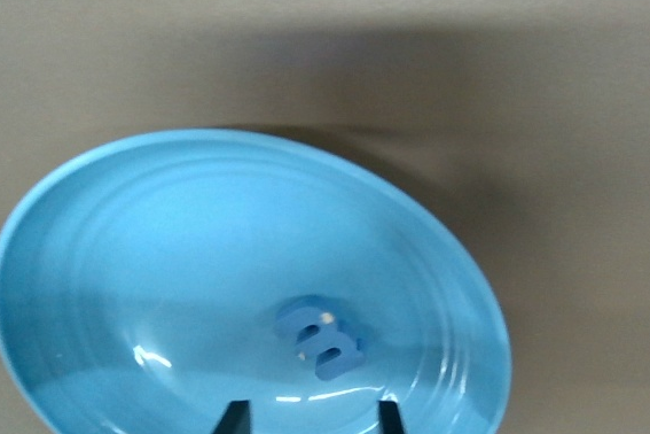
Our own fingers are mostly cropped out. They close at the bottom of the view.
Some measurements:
remaining fingertip advance to the blue plate @ (147, 268) ... 0.5 inches.
planar gripper move to the blue plate @ (147, 268) ... Left: 2.5 inches, then up: 2.2 inches.
